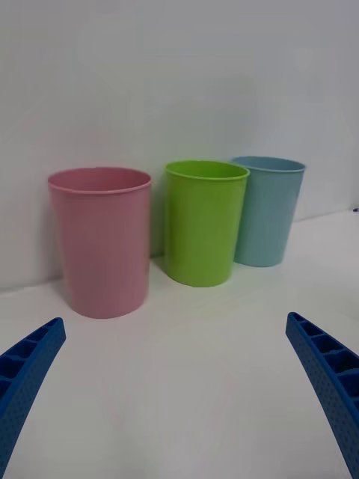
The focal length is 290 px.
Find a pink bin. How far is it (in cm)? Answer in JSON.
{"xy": [102, 241], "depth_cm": 43.6}
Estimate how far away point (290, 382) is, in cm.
38.8
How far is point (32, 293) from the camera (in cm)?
55.8
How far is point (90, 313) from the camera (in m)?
0.496
